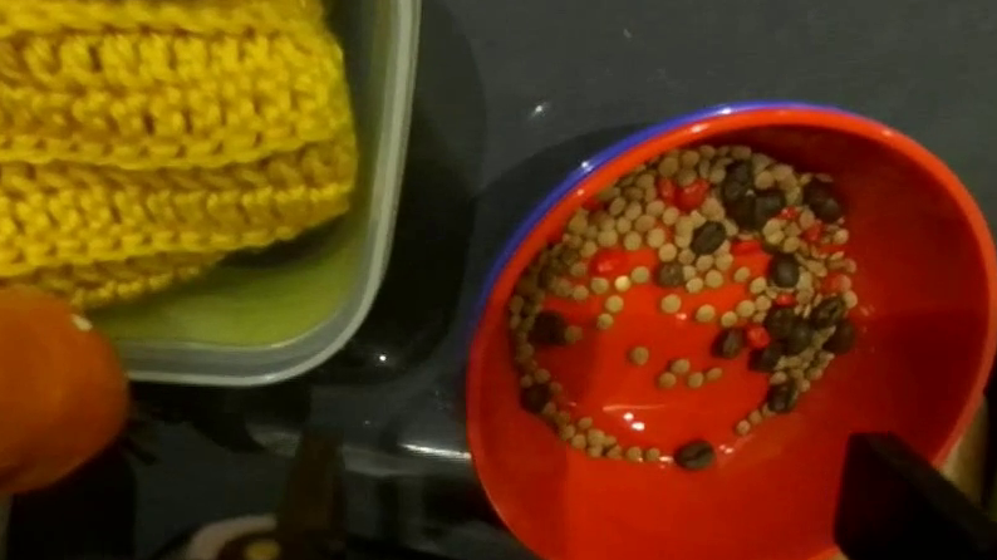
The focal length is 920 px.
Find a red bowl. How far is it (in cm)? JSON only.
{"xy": [689, 521], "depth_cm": 28.6}
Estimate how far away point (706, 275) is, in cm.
26.5
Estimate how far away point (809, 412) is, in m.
0.286
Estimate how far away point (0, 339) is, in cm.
15.2
